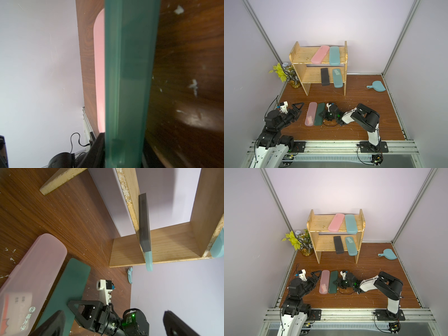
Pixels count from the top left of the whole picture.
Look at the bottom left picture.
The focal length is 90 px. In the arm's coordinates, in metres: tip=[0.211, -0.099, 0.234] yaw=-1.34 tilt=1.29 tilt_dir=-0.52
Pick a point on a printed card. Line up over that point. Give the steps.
Printed card: at (17, 304)
Where the gripper would land: (14, 304)
Gap right in the image: about 0.005 m
Gap up in the image: about -0.001 m
Image right, in the arm's axes = (cos(yaw), sin(yaw)) = (cos(-1.34), sin(-1.34)) = (0.229, -0.973)
Image up, in the arm's axes = (-sin(yaw), cos(yaw)) = (0.973, 0.229)
Move = gap right * image right + gap up * image up = 0.005 * (0.229, -0.973) + (-0.001) * (0.973, 0.229) = (0.000, -0.005) m
Goal = tip + move = (0.211, -0.099) + (0.000, -0.005) = (0.211, -0.104) m
Distance to move = sqrt(0.000^2 + (-0.005)^2) = 0.005 m
Lined up before the move (within 0.02 m)? 0.005 < 0.02, so yes
